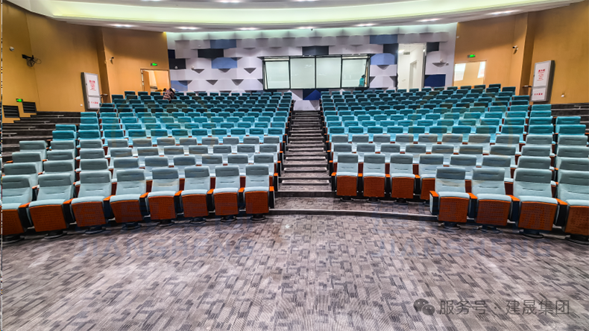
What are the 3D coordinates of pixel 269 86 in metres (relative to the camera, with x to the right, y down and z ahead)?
(-0.87, -2.75, 9.41)

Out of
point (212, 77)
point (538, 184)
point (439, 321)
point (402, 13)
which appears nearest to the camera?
point (439, 321)

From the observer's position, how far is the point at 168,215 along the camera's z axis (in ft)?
10.7

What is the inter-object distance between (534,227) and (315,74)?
7.62 metres

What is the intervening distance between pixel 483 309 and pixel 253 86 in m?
8.91

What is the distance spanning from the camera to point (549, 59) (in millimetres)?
6742

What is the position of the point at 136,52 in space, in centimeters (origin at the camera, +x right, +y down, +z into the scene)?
(-515, -369, 877)

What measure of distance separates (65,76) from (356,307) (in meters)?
9.19

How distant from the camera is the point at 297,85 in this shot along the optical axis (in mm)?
9281

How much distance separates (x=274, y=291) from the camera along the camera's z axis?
203 centimetres

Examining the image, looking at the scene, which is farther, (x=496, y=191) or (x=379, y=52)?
(x=379, y=52)

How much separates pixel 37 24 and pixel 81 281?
7.79 m

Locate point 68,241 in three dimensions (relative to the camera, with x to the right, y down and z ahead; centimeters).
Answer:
(-246, 82, 293)

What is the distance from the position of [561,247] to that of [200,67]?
9890 millimetres

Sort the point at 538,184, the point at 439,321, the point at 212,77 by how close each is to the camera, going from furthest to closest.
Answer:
the point at 212,77, the point at 538,184, the point at 439,321

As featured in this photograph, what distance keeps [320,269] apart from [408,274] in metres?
0.71

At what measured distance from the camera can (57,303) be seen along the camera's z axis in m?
1.96

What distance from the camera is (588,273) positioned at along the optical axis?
7.14ft

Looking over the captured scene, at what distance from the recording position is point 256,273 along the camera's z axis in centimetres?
225

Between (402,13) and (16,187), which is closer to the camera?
(16,187)

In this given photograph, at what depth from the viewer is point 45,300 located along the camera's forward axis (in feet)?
6.55

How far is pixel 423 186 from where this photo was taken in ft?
11.8

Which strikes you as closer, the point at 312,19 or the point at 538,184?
the point at 538,184
